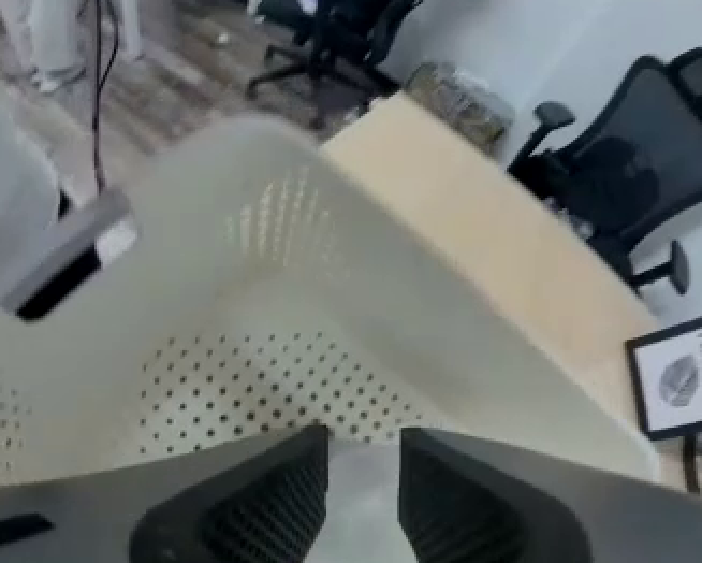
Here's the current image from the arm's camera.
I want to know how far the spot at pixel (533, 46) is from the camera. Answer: Roughly 117.5 cm.
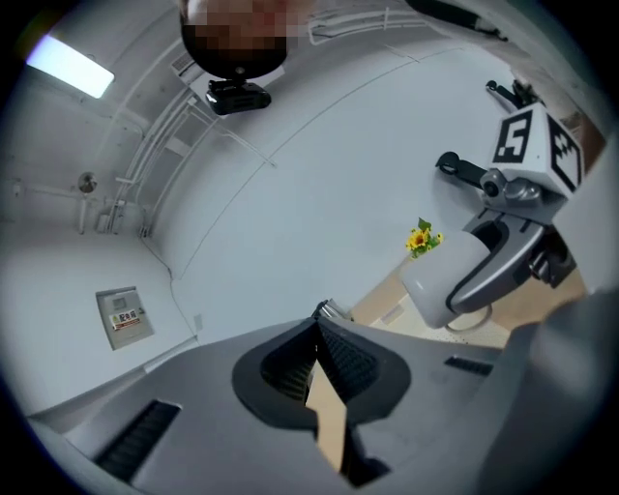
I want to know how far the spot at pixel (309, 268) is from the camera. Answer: Roughly 108.5 cm.
